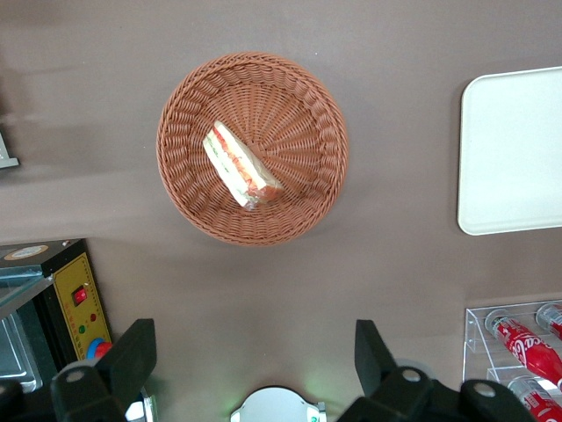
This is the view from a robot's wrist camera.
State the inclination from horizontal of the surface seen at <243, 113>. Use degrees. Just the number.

4

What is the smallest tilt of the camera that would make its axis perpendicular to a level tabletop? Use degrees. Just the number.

16

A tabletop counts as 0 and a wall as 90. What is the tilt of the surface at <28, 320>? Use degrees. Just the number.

5

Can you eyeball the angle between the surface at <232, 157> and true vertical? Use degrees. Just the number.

48

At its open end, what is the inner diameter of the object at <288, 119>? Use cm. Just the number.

27.3

